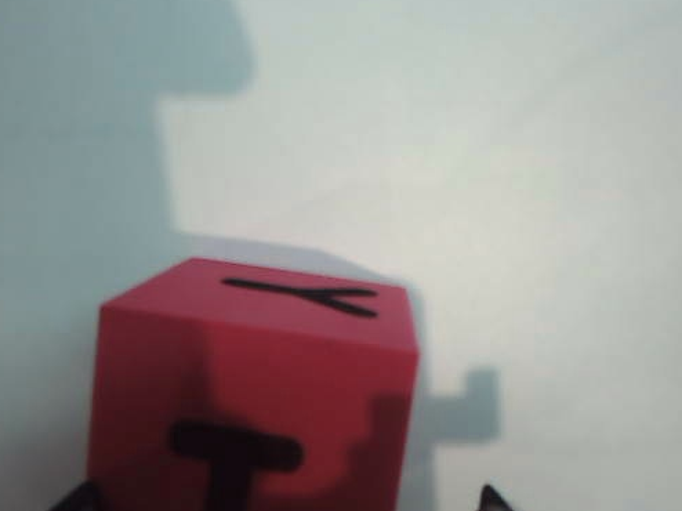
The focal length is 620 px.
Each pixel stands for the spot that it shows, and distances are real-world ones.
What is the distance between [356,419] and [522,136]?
8.1 centimetres

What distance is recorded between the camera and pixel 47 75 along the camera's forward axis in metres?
0.138

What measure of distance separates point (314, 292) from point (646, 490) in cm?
10.3

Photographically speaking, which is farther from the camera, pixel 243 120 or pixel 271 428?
pixel 243 120

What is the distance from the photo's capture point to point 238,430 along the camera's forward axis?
0.094 meters

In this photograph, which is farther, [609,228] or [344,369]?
[609,228]

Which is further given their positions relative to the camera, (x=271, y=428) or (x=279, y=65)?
(x=279, y=65)

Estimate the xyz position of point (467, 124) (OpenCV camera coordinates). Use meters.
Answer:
(0.029, -0.030, 0.142)

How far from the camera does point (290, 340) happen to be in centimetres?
9.3

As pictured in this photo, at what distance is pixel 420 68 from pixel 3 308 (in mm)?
110

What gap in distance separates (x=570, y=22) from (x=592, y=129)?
0.024m

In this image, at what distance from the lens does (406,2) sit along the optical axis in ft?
0.452

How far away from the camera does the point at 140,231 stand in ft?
0.473

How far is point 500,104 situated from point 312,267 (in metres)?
0.057

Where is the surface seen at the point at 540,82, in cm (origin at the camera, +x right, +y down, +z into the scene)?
(4.5, -3.9, 14.1)

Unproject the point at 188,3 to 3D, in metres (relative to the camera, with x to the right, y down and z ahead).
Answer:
(-0.033, -0.055, 0.137)

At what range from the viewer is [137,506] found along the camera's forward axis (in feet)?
0.314

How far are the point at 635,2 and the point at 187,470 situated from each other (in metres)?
0.133

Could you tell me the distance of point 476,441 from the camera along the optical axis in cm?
15.5

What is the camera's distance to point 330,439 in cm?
9.5

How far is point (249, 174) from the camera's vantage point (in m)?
0.143
